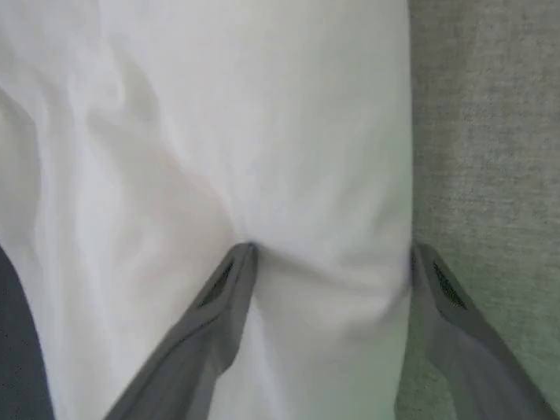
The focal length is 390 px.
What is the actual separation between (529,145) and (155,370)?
0.099 metres

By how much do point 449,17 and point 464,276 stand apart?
0.237ft

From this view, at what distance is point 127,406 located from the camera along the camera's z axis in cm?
6.5

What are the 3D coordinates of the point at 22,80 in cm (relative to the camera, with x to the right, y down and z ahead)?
(-9.3, -4.7, 15.0)

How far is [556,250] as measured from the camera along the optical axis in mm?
90

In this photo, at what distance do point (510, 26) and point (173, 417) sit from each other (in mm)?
118

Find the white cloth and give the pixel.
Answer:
[187,80]

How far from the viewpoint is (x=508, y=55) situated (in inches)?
3.74

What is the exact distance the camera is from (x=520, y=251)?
94 millimetres

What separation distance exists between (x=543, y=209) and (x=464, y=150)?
0.025m

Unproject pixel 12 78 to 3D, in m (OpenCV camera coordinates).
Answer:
(-0.096, -0.048, 0.151)

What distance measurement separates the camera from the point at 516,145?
9.4 cm

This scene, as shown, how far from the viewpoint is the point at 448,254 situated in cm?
10.2

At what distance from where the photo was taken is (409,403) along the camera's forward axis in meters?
0.110

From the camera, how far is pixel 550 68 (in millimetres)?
90
